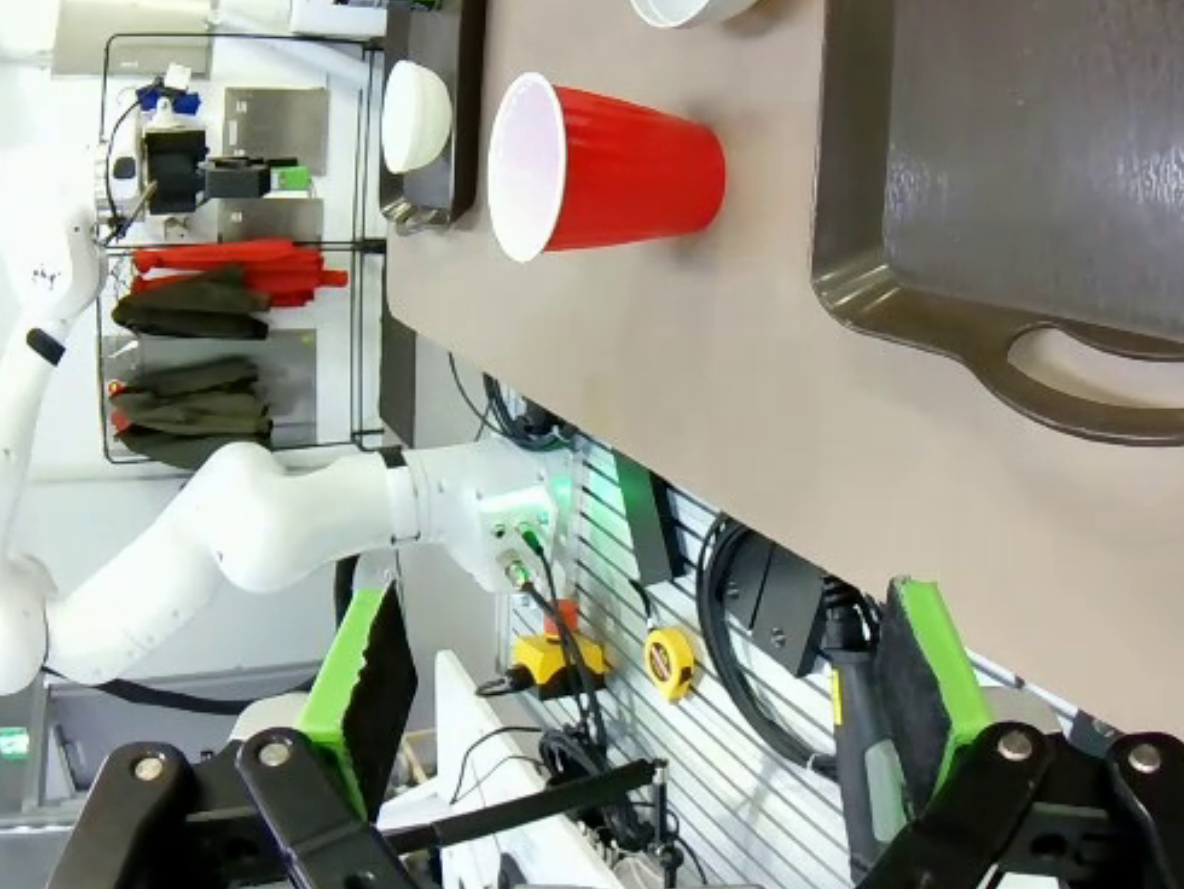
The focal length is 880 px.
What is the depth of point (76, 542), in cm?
408.1
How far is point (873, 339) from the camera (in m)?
0.38
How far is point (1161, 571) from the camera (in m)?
0.26
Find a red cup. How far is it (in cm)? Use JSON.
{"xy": [590, 170], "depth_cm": 41.4}
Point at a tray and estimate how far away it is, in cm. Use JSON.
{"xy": [1107, 131], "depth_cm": 26.6}
